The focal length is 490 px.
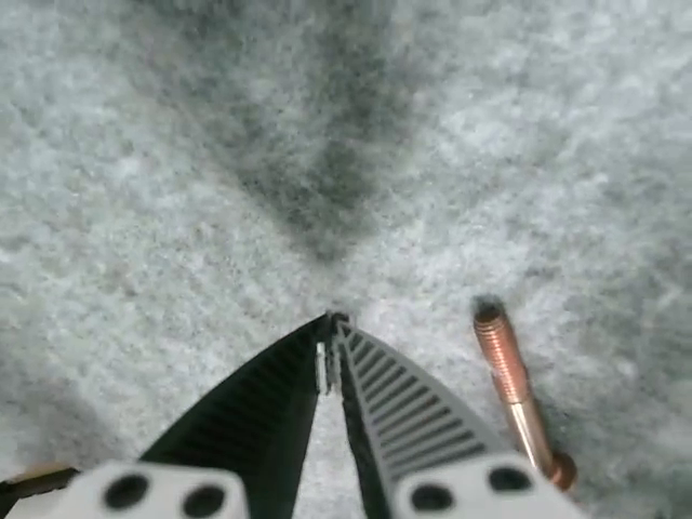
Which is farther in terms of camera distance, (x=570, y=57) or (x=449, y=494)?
(x=570, y=57)

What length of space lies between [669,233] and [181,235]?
0.405 ft

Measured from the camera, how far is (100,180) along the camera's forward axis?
0.130 meters

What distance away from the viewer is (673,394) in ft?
0.457

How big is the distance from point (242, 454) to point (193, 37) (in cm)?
8.7

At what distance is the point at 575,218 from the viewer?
0.384ft

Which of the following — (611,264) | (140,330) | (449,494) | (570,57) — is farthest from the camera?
(140,330)

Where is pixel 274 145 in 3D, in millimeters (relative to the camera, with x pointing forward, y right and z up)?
(118, -17, 28)

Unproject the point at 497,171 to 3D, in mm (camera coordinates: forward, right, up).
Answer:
(114, 35, 20)

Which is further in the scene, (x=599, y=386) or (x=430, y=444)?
(x=599, y=386)

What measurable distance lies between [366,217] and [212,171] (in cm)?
4.1

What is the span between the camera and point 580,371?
0.458ft

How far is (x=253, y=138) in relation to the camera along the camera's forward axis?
4.64 inches

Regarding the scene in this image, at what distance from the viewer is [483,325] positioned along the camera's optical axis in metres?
0.133

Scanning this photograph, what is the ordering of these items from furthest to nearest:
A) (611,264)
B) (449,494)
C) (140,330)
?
1. (140,330)
2. (611,264)
3. (449,494)

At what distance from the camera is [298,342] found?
0.379 feet

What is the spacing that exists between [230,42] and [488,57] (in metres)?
0.055

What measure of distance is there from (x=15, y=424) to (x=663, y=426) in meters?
0.234

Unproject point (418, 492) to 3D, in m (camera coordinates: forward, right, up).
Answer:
(0.072, 0.011, -0.034)

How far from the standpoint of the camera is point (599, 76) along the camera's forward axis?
101 millimetres

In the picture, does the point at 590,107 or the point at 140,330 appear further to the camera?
the point at 140,330

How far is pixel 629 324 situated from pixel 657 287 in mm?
13

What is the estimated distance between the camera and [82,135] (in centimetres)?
12.4
